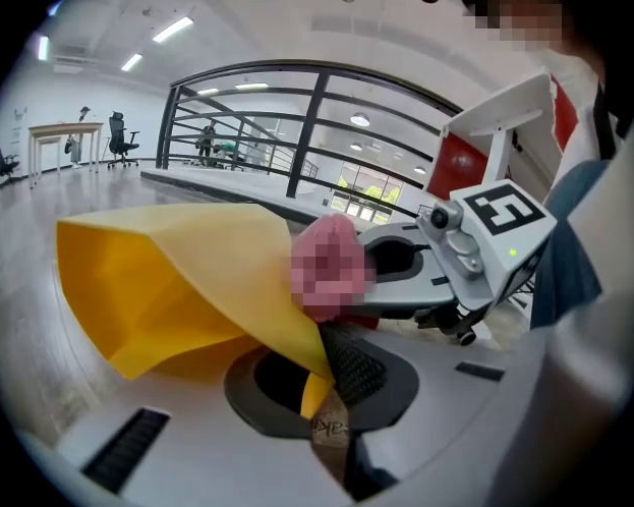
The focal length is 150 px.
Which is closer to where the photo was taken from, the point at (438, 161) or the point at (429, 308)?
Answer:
the point at (429, 308)
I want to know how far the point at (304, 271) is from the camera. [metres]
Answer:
approx. 0.093 m
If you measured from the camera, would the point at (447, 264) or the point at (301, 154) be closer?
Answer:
the point at (447, 264)
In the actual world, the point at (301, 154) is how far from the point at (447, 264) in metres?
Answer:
approx. 0.940 m
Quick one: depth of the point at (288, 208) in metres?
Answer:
approx. 0.816 m
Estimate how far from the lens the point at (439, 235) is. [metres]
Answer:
approx. 0.111 m
